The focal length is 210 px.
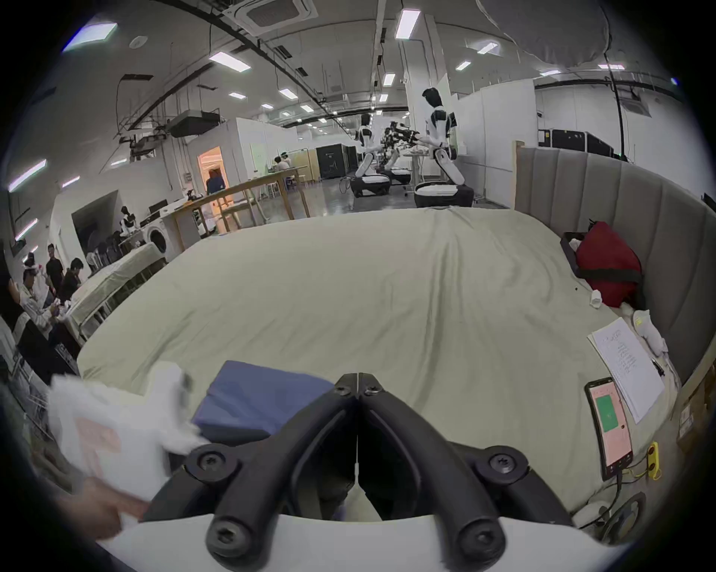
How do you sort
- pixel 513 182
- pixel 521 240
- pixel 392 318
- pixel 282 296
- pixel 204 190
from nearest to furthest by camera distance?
pixel 392 318 → pixel 282 296 → pixel 521 240 → pixel 513 182 → pixel 204 190

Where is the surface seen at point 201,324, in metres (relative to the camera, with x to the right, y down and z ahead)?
(-0.375, 0.090, 0.414)

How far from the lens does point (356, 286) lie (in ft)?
1.540

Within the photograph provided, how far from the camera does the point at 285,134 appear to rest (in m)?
6.224

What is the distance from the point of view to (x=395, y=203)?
9.925 ft

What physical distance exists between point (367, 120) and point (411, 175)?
1.612m

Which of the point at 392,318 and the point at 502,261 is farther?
the point at 502,261

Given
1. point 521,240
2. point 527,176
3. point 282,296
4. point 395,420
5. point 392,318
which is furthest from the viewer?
point 527,176

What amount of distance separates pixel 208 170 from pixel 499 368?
8713 mm

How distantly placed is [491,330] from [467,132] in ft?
12.135

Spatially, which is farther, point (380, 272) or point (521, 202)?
point (521, 202)

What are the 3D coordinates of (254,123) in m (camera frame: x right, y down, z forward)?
(-3.632, -5.745, 5.403)

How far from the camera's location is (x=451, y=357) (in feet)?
0.929

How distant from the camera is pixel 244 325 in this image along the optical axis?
1.314 feet

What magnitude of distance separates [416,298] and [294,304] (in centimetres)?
25.5

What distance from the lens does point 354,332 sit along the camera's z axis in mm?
355

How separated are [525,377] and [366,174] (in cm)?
393.2

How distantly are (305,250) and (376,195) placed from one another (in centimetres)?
328.7

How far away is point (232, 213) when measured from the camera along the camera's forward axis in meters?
2.709

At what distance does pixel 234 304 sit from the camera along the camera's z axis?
472 millimetres

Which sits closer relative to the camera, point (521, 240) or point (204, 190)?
point (521, 240)

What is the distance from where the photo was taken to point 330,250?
2.167 ft

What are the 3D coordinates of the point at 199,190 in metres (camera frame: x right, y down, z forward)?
(-5.642, -3.413, 5.652)
